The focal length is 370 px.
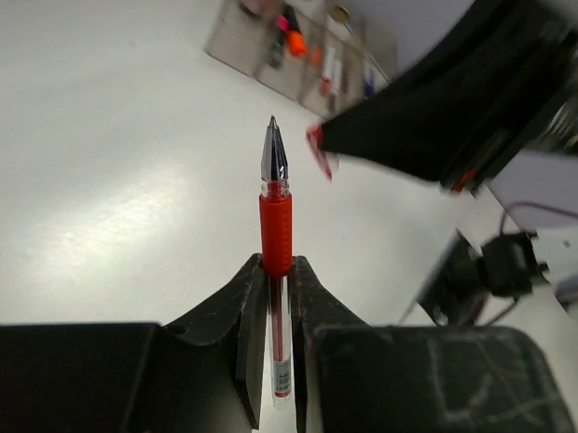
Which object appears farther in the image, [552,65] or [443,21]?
[443,21]

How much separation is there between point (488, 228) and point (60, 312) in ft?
2.404

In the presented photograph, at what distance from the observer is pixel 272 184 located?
112 mm

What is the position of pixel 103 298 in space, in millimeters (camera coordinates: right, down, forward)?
(-169, 75, 331)

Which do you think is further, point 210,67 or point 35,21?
point 210,67

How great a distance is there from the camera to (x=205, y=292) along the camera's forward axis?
15.03 inches

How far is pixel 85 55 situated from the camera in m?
0.417

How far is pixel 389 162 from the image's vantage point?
22.8cm

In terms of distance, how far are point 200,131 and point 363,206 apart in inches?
10.35

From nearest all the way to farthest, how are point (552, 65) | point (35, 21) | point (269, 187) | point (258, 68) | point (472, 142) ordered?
point (269, 187)
point (552, 65)
point (472, 142)
point (35, 21)
point (258, 68)

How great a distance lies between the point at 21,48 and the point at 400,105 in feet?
1.313

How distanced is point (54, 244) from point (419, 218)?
528mm

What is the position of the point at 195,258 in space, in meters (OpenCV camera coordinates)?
(-0.100, 0.045, 0.391)

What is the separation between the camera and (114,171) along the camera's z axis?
1.252 ft

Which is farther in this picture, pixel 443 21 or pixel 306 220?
pixel 443 21

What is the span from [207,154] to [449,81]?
0.319 metres

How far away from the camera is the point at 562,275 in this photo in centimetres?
45.1

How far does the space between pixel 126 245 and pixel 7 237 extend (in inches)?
3.70

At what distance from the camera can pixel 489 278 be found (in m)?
0.511

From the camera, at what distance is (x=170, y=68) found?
47.2 centimetres

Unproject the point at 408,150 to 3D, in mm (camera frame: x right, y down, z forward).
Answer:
(72, -40, 219)

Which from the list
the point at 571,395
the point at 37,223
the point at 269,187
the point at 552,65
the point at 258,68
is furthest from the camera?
the point at 571,395

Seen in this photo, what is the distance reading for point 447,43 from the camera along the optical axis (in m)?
0.199
